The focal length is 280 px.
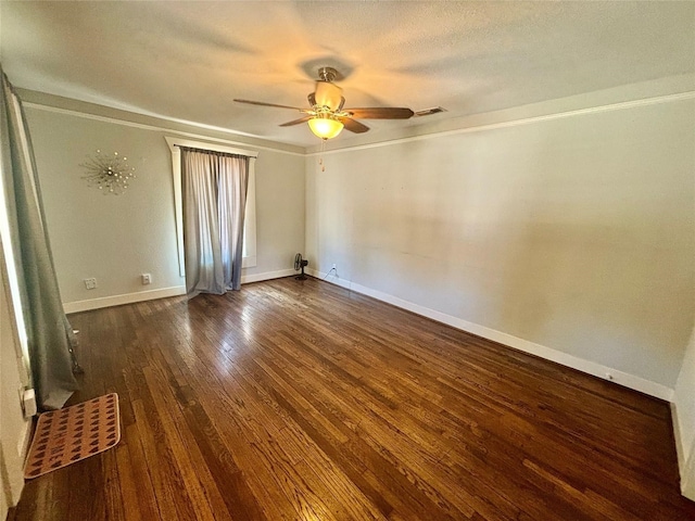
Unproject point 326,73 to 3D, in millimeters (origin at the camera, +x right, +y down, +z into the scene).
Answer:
(-158, -1402, 2105)

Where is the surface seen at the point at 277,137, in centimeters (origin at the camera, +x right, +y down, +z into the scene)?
(-112, -196, 448)

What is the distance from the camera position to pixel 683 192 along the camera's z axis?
204cm

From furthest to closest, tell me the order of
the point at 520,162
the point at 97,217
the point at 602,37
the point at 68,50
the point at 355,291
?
the point at 355,291, the point at 97,217, the point at 520,162, the point at 68,50, the point at 602,37

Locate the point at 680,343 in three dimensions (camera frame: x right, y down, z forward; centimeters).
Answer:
(252, 63, 213)

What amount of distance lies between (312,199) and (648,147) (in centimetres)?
430

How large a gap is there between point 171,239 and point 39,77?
6.52 ft

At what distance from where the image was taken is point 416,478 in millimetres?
1549

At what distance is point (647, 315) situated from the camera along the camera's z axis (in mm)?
2230

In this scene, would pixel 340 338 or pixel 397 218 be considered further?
pixel 397 218

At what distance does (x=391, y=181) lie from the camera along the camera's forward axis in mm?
3895

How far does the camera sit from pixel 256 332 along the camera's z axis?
3.13 meters

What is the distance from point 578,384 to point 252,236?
180 inches

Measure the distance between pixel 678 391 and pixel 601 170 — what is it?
177cm

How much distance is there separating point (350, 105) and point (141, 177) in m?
2.82

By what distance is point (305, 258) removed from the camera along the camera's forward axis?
18.4ft

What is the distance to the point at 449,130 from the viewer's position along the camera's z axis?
322 centimetres

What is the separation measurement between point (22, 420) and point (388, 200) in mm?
3837

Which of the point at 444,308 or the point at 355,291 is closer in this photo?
the point at 444,308

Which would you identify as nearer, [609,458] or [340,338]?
[609,458]

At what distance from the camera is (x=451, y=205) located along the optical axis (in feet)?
10.9

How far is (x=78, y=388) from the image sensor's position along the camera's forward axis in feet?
7.04

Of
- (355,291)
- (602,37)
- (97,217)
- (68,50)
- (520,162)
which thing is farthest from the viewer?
(355,291)
